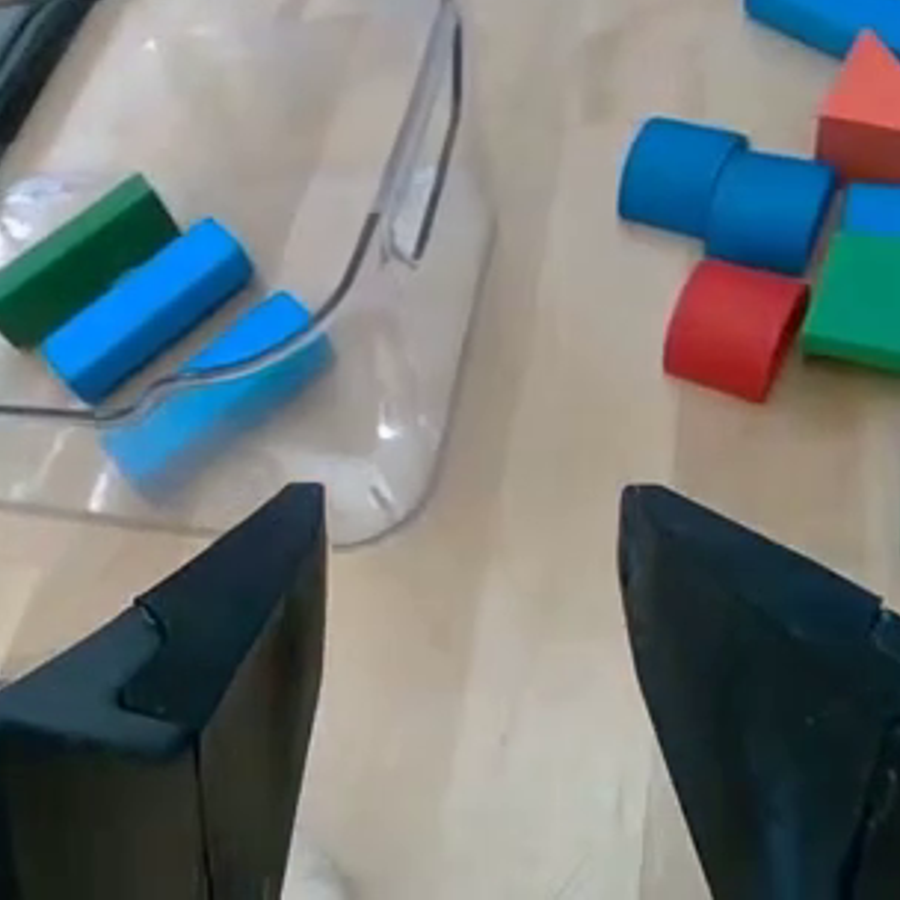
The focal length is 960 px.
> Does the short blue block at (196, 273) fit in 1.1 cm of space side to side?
No
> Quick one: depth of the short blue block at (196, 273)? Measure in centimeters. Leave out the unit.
32.4
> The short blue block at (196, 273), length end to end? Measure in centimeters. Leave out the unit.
7.2
